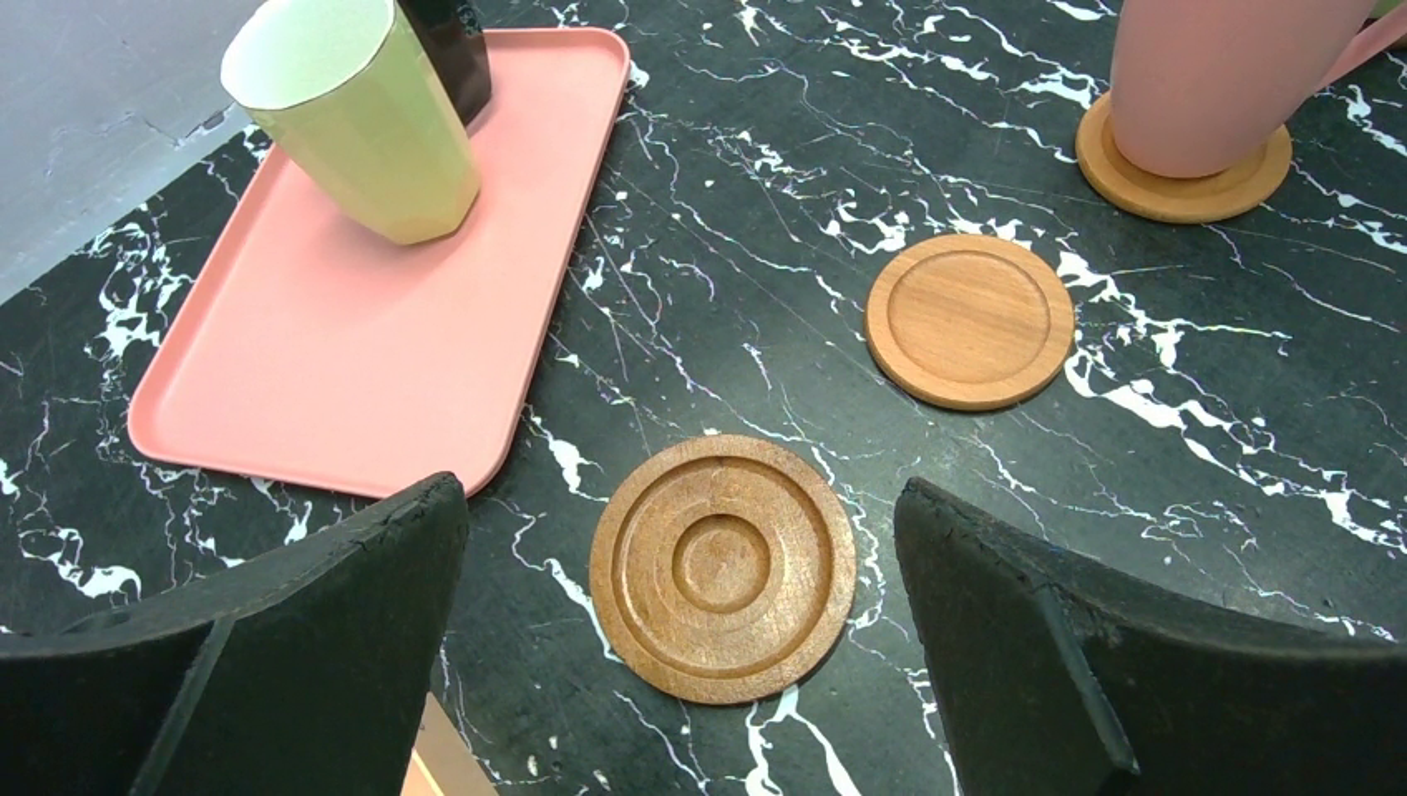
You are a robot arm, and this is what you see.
> Would it be wrong to say the yellow-green cup is in the right half of the picture?
[A] yes
[B] no
A
> If the photo were rotated 360 degrees, which side would the yellow-green cup end up on, right or left?
[A] right
[B] left
B
